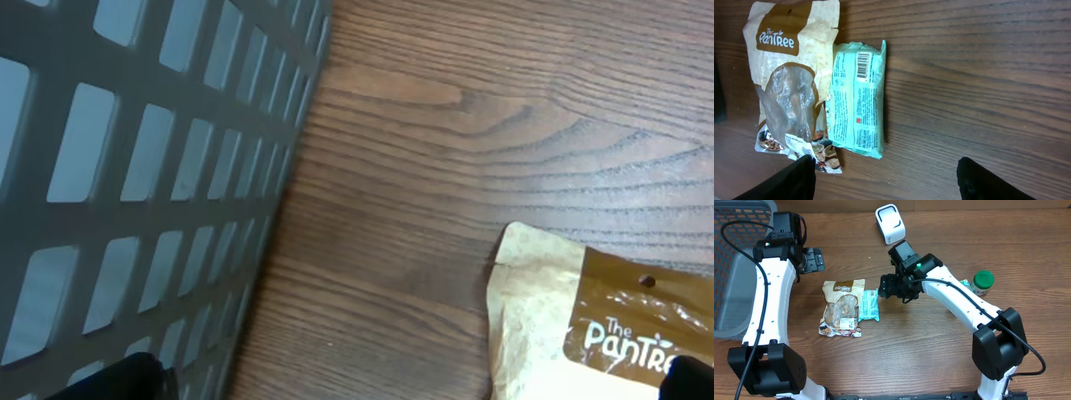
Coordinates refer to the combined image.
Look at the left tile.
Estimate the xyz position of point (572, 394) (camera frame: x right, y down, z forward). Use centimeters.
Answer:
(10.5, 9.5, 22.5)

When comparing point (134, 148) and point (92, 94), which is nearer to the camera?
point (92, 94)

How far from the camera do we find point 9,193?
0.100 meters

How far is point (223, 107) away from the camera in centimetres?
17.6

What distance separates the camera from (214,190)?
193mm

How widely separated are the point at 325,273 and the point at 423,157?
3.52 inches

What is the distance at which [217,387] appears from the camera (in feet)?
0.925

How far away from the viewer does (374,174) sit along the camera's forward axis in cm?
28.6

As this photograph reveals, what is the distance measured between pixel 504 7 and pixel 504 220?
0.397 ft

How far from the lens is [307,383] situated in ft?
0.967

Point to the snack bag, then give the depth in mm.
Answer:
(641, 337), 222 mm

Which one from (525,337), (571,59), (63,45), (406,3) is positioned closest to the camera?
(63,45)

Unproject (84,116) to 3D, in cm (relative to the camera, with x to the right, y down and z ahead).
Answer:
(-5.9, -1.8, 11.2)

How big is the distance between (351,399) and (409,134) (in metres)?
0.161

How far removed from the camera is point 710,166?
24.3cm

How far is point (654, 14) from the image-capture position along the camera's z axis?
9.87 inches

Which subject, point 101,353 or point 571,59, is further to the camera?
point 571,59

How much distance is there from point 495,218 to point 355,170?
0.280 feet
